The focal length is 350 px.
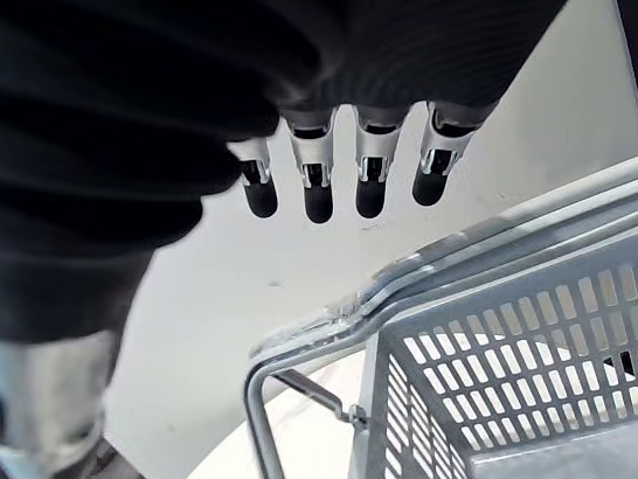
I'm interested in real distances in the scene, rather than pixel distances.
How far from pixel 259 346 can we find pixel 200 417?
53.1 cm

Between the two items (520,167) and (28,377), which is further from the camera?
(520,167)

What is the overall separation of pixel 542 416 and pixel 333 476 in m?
0.25

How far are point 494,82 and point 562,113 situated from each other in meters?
0.63

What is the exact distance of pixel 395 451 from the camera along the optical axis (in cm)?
23.1

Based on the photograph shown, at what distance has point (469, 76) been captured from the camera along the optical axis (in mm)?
78

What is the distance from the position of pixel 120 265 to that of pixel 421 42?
0.07 metres

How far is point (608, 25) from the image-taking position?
0.55 m

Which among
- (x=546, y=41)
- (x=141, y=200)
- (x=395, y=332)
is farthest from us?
(x=546, y=41)

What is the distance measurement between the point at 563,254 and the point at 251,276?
496 millimetres

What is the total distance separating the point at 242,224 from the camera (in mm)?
589

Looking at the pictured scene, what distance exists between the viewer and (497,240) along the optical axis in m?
0.17

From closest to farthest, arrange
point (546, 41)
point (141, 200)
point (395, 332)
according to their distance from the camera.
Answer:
point (141, 200), point (395, 332), point (546, 41)

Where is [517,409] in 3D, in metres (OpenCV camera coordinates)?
(0.170, 0.147, 0.298)

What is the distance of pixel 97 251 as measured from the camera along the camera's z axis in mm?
63

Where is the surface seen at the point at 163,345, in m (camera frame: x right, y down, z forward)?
(-0.282, 0.192, 0.621)

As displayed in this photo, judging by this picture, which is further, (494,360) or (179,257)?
(179,257)

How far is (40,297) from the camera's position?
0.07 m

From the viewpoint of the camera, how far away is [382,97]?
8.3cm

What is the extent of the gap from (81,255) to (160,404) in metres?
0.71

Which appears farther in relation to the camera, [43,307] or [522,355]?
[522,355]

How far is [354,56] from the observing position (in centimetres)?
6.8

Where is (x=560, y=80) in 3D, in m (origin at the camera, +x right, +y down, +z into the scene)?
(0.373, -0.246, 0.568)
